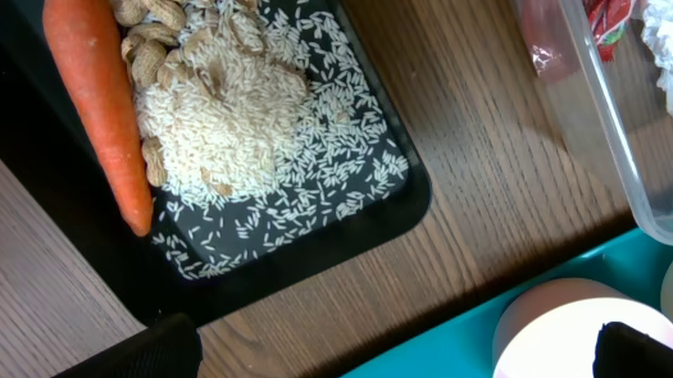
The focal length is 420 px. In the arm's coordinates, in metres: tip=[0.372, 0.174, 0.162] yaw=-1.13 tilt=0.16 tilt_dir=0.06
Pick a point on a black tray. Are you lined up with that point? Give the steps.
Black tray: pixel (36, 137)
Going straight down, the gripper lands at: (381, 164)
Error right in the image ≈ -0.188 m
Error up in the image ≈ 0.019 m
Image right, in the arm's axes = (cos(yaw), sin(yaw)) = (cos(-1.13), sin(-1.13)) = (0.427, -0.904)
Image up, in the arm's axes = (-sin(yaw), cos(yaw)) = (0.904, 0.427)
Move = error right × image right + error up × image up = -0.188 × (0.427, -0.904) + 0.019 × (0.904, 0.427) = (-0.063, 0.178) m
Goal = tip + move = (0.372, 0.174) + (-0.063, 0.178) = (0.309, 0.352) m
Distance to move = √((-0.063)² + 0.178²) = 0.189 m
Lined up (within 0.02 m)? 0.189 ≥ 0.02, so no
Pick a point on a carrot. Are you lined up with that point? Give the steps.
Carrot: pixel (82, 35)
Going straight down, the gripper lands at: (381, 164)
Error right in the image ≈ -0.143 m
Error up in the image ≈ 0.071 m
Image right, in the arm's axes = (cos(yaw), sin(yaw)) = (cos(-1.13), sin(-1.13)) = (0.427, -0.904)
Image up, in the arm's axes = (-sin(yaw), cos(yaw)) = (0.904, 0.427)
Move = error right × image right + error up × image up = -0.143 × (0.427, -0.904) + 0.071 × (0.904, 0.427) = (0.003, 0.160) m
Goal = tip + move = (0.372, 0.174) + (0.003, 0.160) = (0.375, 0.334) m
Distance to move = √(0.003² + 0.160²) = 0.160 m
Lined up (within 0.02 m)? 0.160 ≥ 0.02, so no
